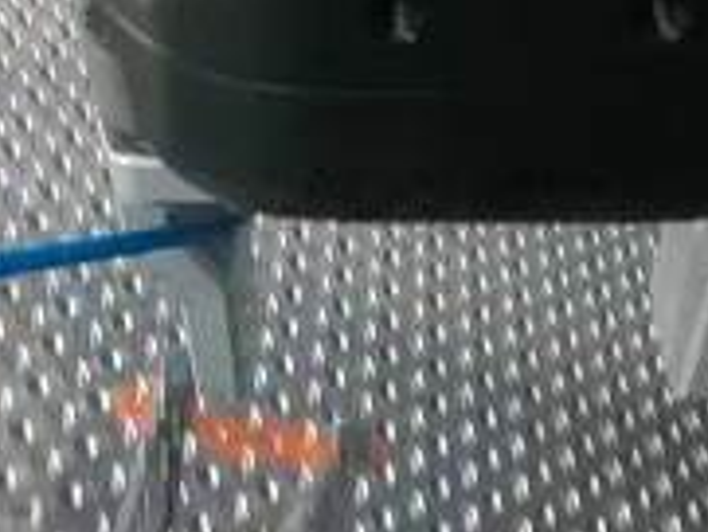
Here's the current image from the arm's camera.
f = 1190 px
Question: Estimate depth: the point at (314, 393). (in centimetres)
Answer: approximately 43.2 cm

Question: What is the depth value of the point at (99, 467)? (in centimetres)
Answer: approximately 37.5 cm

Question: What is the distance between the camera and the point at (21, 393)? (in centimetres)
Answer: approximately 38.8 cm

Question: Is the gap between the camera and the point at (68, 326) smaller than 70 cm? True or false?
Answer: true

Question: How far back from the lens is the point at (279, 475)? (in centimetres)
Answer: approximately 39.5 cm

